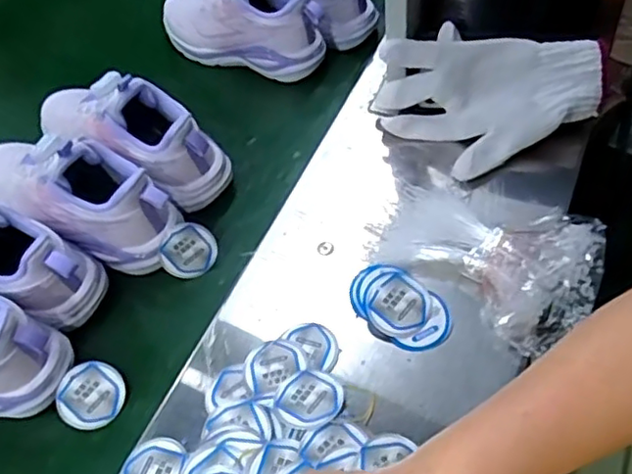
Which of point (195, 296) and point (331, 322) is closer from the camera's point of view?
point (331, 322)

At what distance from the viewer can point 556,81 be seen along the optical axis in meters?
0.548

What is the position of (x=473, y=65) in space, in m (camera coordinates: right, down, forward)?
(0.145, -0.158, 0.563)

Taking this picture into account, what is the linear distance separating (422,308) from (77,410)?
0.275 meters

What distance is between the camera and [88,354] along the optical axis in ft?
1.685

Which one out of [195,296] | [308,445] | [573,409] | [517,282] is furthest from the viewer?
[195,296]

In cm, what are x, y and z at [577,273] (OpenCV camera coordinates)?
(20.0, 2.8, 46.3)

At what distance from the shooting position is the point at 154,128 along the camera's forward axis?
606mm

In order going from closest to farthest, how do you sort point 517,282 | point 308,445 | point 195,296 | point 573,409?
point 573,409 → point 308,445 → point 517,282 → point 195,296

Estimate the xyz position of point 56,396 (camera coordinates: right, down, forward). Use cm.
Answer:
(-19.7, 12.1, 48.2)

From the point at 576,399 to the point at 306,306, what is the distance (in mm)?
240

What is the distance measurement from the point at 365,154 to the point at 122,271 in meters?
0.249

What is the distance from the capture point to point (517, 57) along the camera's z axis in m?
0.554

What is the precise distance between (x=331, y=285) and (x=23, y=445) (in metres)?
0.265

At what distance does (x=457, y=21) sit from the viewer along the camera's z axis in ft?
1.911

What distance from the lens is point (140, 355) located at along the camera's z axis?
1.689ft

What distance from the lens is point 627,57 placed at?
0.984 meters

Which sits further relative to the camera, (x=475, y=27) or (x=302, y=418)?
(x=475, y=27)

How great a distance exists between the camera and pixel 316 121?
667 mm

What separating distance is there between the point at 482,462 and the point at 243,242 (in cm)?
33.2

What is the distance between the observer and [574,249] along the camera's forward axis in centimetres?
47.2

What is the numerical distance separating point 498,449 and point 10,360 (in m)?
0.340

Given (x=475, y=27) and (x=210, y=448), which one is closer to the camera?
(x=210, y=448)
